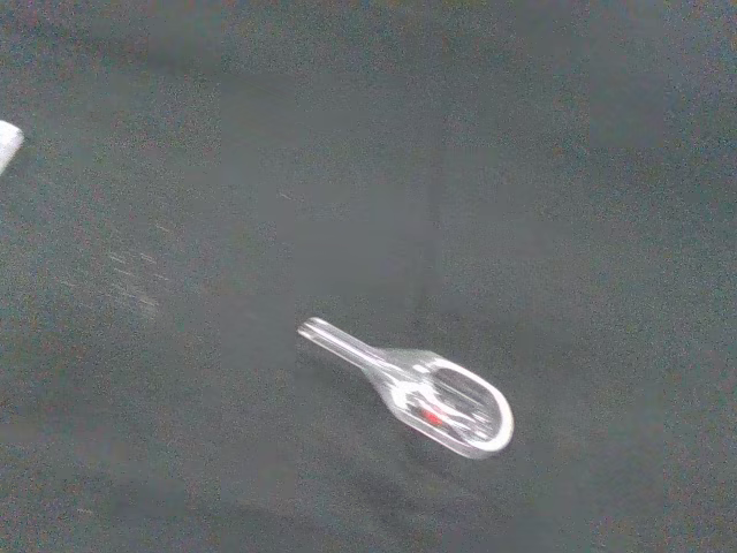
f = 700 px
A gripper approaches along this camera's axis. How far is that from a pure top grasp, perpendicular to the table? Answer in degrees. 40 degrees
